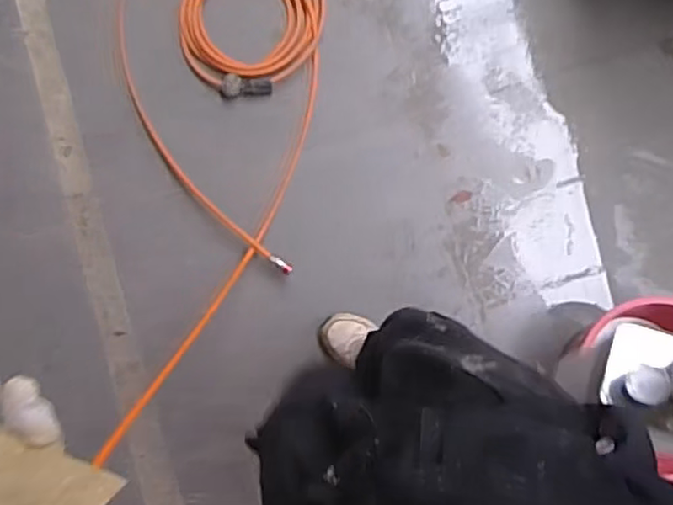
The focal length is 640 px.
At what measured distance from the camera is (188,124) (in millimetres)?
1466

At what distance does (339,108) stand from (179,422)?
78.2 cm

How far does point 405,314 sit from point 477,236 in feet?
1.671

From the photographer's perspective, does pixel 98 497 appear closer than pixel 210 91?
Yes

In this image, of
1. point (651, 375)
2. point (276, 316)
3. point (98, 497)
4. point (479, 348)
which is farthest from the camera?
point (276, 316)

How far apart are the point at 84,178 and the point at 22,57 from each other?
38.0 centimetres

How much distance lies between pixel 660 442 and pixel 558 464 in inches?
13.51

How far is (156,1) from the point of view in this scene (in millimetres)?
1463

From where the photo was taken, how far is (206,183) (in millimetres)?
1458

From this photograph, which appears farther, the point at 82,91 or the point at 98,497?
the point at 82,91

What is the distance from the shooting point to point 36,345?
4.909ft

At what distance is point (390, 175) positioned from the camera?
4.799ft

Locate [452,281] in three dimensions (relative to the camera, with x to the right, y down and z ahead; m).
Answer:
(0.251, 0.065, 1.421)

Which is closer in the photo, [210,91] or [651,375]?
[651,375]

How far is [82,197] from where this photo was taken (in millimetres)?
1478

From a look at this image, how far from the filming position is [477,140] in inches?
57.18

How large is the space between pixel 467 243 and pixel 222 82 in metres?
0.652

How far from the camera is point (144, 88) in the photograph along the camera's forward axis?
147.2 centimetres

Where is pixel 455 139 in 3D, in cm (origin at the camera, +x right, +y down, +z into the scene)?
(26.2, -25.3, 145.9)

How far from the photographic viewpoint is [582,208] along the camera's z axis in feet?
4.727

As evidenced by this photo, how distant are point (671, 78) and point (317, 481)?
1244 mm

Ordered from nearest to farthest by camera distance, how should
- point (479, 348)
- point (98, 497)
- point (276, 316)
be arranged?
point (98, 497), point (479, 348), point (276, 316)

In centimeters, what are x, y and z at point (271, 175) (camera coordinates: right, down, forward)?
(-15.1, -17.3, 145.1)
